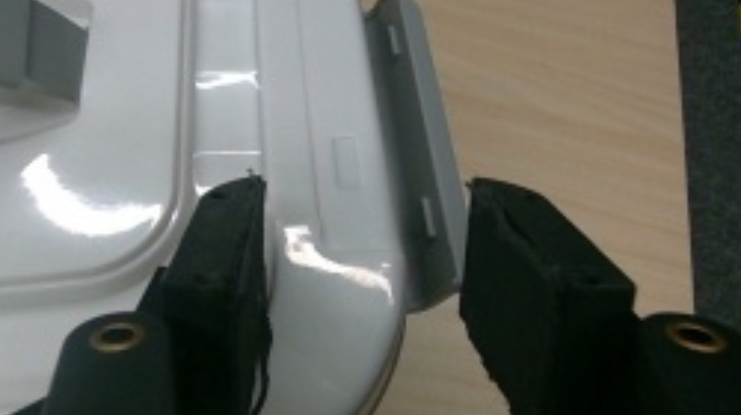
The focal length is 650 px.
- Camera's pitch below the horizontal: 60 degrees
